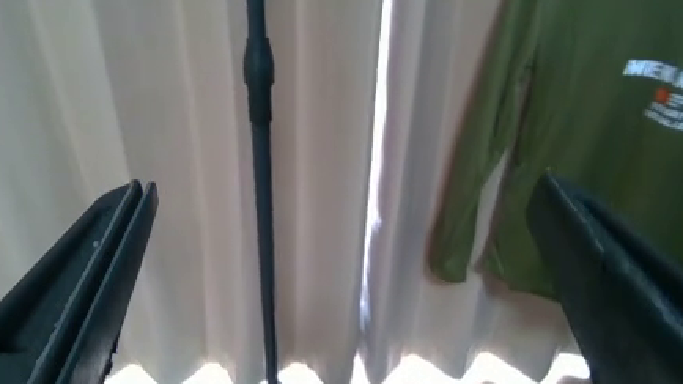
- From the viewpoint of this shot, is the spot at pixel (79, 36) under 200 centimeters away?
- yes
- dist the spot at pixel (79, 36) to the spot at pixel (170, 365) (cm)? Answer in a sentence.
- The 3D distance between the spot at pixel (79, 36) and the spot at pixel (170, 365) comes to 71.8 centimeters.
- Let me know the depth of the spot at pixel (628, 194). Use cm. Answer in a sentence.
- Relative to the camera, the spot at pixel (628, 194) sits at a depth of 68.2 centimeters.
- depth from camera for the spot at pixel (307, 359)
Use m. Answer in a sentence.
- Seen from the camera, the spot at pixel (307, 359) lies at a depth of 1.135 meters.
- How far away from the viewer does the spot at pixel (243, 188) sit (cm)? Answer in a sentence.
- From the lens, the spot at pixel (243, 188) is about 83.7 centimeters away.
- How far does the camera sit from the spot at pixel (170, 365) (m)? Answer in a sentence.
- Looking through the camera, the spot at pixel (170, 365) is about 1.081 meters away.
